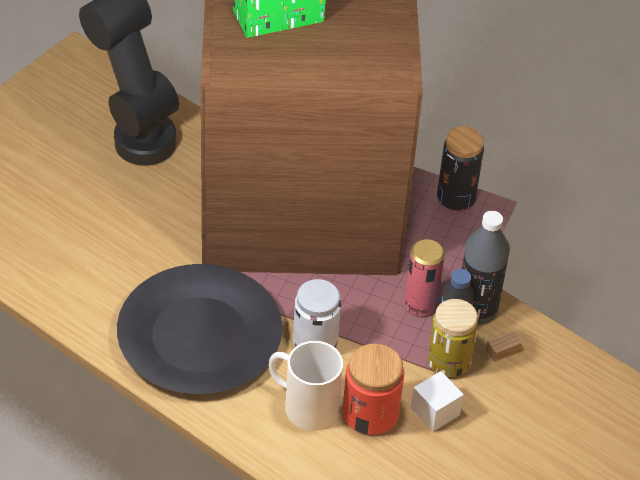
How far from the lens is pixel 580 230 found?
13.108ft

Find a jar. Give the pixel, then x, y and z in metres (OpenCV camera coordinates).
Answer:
[373,389], at (0.078, 0.218, 2.563)

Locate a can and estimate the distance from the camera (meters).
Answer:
(424, 277), 2.723 meters

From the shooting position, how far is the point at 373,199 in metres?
2.716

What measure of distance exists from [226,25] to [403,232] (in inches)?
17.29

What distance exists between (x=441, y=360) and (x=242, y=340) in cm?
31.3

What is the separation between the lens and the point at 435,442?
8.680 feet

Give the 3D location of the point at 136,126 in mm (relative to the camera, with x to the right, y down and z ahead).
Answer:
(-304, -188, 2916)

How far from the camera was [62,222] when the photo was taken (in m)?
2.901

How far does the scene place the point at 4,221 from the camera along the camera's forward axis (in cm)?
289.6

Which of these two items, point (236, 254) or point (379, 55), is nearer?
point (379, 55)

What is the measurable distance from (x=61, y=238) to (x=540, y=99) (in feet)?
5.656

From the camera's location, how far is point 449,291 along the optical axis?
2703 mm

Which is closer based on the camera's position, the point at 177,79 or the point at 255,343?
the point at 255,343

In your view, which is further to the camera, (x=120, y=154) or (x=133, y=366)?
(x=120, y=154)

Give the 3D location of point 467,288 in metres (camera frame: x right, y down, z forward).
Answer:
(0.226, 0.074, 2.696)

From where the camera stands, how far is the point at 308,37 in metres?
2.615

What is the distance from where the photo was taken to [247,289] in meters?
2.800

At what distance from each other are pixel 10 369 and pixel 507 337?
1.314 metres
